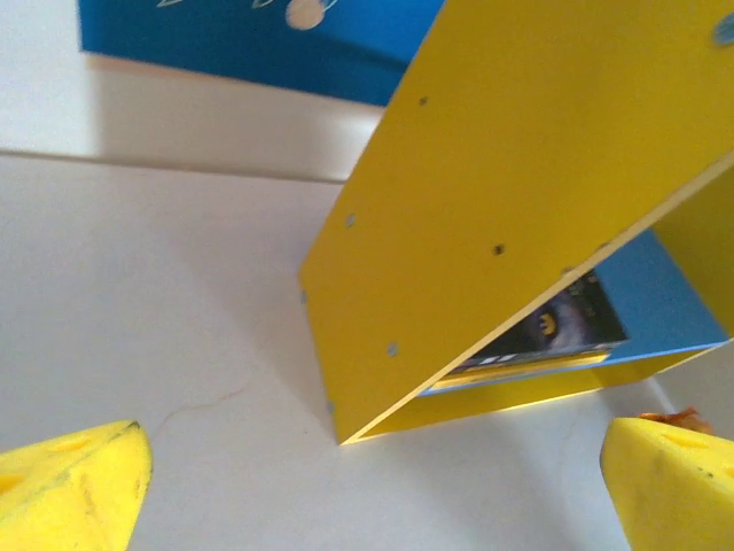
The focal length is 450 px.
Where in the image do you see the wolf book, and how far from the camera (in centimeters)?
(552,328), 36.9 centimeters

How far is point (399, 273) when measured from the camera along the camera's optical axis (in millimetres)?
338

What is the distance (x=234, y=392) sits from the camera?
0.418 meters

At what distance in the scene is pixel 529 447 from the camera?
524mm

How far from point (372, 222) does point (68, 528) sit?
1.042 feet

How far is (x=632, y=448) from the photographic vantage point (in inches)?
3.29

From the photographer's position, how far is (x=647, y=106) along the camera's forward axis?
0.182 m

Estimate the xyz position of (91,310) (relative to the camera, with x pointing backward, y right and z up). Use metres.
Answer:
(-0.404, -0.250, -0.032)

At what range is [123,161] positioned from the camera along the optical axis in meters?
0.513

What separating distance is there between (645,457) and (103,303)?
44.4 centimetres

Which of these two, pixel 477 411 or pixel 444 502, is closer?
pixel 444 502

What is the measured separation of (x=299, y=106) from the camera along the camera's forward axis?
524 millimetres

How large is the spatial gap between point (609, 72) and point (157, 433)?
39.8 cm

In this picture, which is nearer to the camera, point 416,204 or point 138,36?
point 416,204

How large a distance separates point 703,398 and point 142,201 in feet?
2.774

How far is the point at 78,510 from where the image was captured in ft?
0.241

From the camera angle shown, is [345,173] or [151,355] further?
[345,173]

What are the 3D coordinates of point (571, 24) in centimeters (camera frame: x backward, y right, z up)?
(-21.1, 9.7, 11.8)
